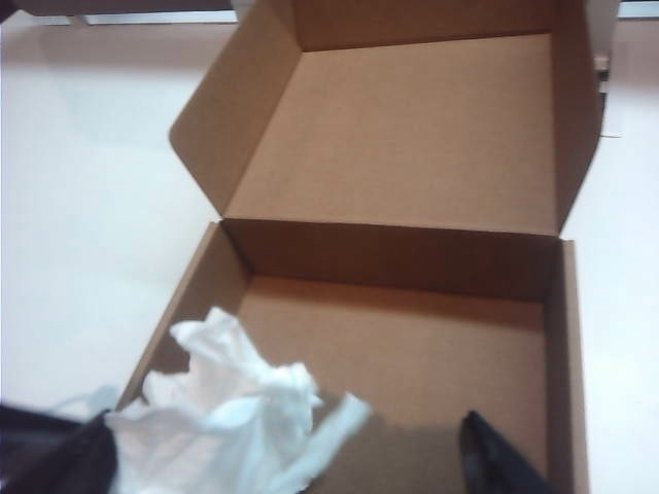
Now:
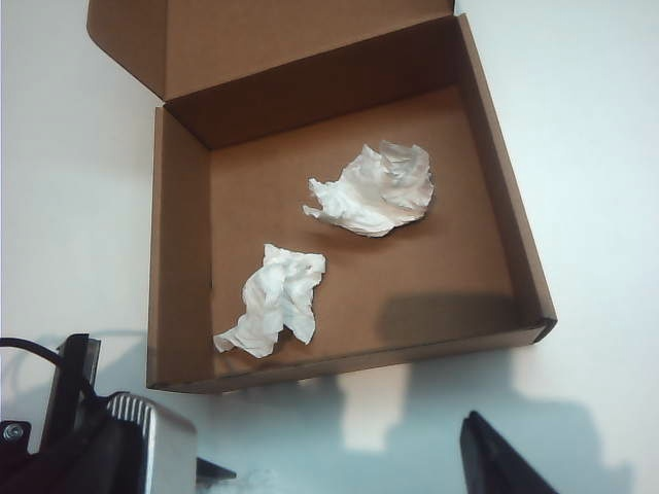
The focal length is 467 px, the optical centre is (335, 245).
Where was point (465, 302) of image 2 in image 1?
out of view
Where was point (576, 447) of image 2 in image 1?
out of view
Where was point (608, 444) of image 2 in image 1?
out of view
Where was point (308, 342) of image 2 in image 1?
out of view
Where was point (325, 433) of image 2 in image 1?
out of view
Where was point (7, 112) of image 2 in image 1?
out of view
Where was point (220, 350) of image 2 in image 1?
out of view
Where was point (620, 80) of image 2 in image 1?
out of view
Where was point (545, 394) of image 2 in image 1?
out of view
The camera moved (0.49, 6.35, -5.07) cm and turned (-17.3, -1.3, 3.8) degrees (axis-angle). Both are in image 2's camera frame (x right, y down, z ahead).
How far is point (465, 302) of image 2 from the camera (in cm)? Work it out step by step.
Match in image 1: out of view, so can't triangulate
Depth ≈ 27.4 cm
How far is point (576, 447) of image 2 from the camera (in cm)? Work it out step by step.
Match in image 1: out of view, so can't triangulate
Depth ≈ 23.8 cm
